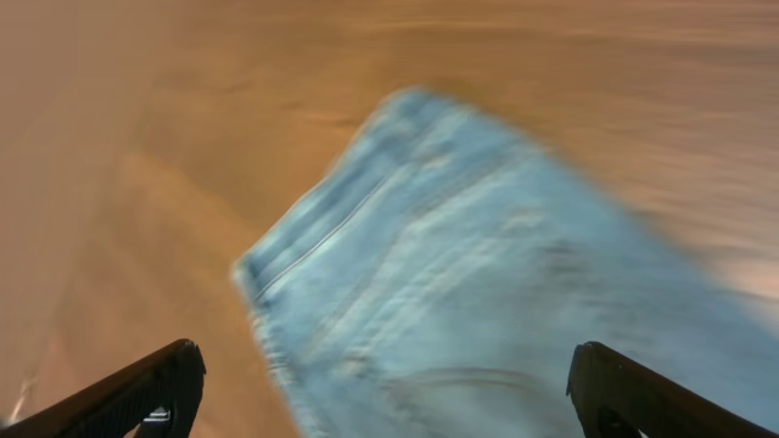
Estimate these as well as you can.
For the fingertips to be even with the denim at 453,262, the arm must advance 13.2 centimeters.
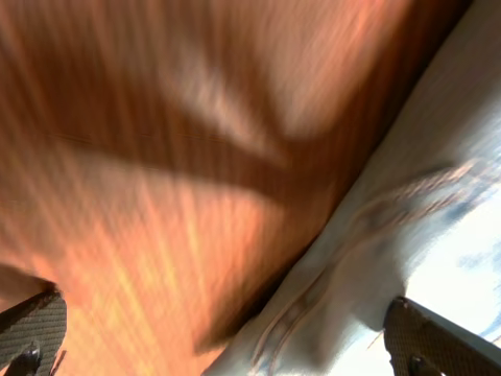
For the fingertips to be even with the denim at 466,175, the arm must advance 1.2 centimeters.
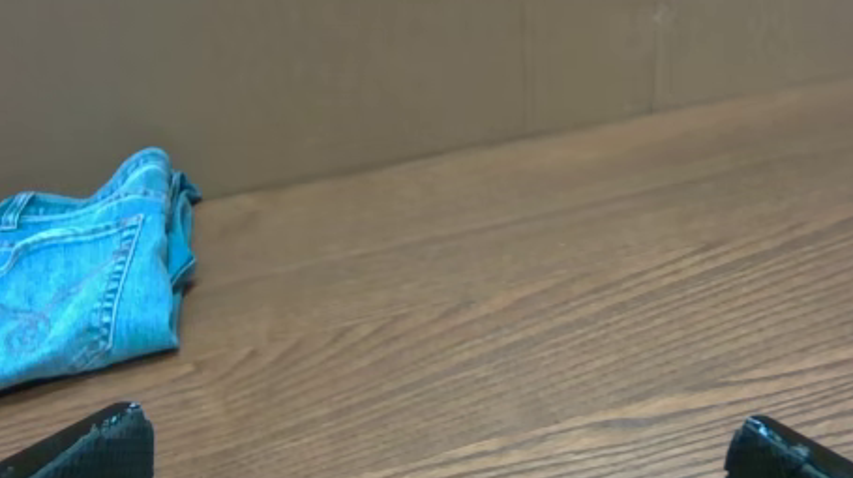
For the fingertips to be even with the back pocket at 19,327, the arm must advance 24.6 centimeters.
